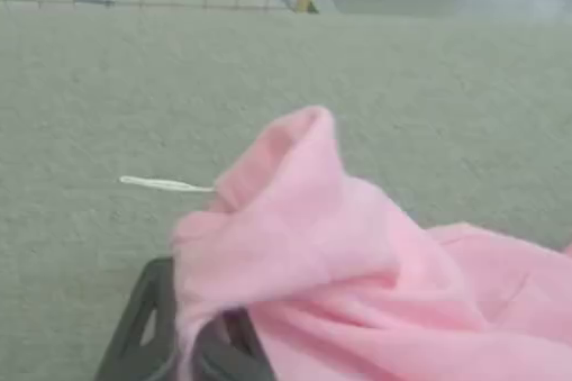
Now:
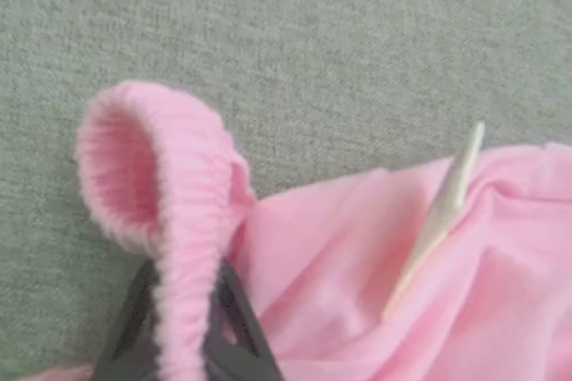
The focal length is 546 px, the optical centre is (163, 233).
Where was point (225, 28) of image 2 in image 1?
out of view
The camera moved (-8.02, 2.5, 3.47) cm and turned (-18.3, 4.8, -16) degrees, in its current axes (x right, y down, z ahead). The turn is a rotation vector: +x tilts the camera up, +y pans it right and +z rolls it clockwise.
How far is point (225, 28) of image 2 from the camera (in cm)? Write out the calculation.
In image 1: out of view, so can't triangulate
Depth by eye ≈ 12.9 cm
